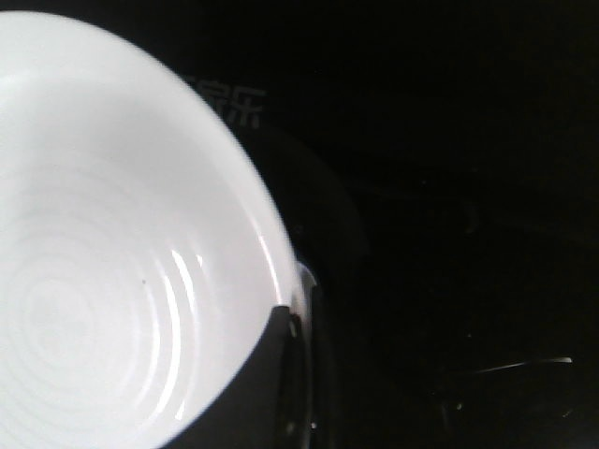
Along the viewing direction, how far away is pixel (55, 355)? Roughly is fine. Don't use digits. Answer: fifteen centimetres
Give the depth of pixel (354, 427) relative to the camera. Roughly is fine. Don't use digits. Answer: seven centimetres
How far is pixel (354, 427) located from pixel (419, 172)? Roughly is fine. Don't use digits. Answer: eleven centimetres
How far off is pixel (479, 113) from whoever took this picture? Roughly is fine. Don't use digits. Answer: sixteen centimetres
